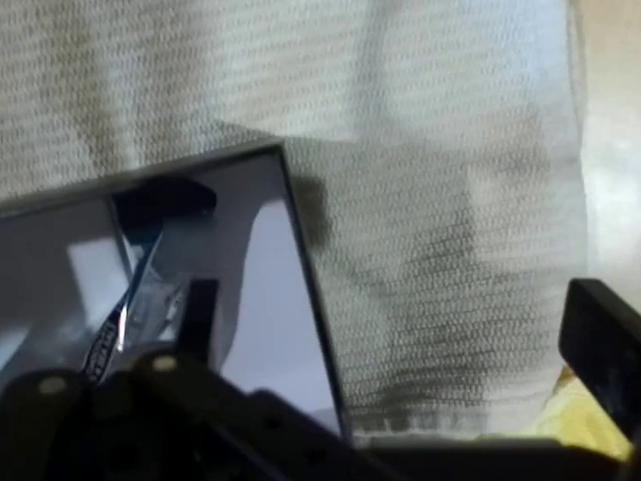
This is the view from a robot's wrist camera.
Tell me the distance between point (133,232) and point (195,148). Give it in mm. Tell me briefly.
About 43 mm apart.

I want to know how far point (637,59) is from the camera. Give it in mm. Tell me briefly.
Roughly 261 mm.

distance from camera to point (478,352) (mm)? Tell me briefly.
Roughly 257 mm from the viewpoint.

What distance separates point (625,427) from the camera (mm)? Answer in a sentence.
It's roughly 138 mm from the lens.

